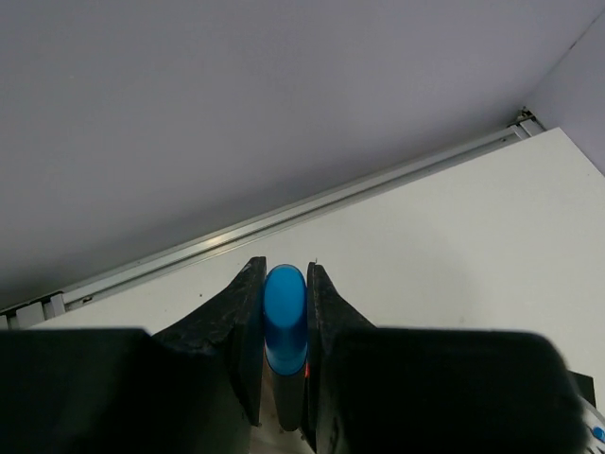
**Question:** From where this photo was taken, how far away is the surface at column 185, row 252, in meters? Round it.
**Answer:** About 0.38 m.

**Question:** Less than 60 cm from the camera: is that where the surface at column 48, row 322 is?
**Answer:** Yes.

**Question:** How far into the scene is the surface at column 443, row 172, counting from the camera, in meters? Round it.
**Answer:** About 0.44 m.

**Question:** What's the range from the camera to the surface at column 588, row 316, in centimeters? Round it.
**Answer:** About 37 cm.

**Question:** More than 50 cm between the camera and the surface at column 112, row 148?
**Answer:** No.

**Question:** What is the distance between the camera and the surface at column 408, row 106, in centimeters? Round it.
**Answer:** About 38 cm.

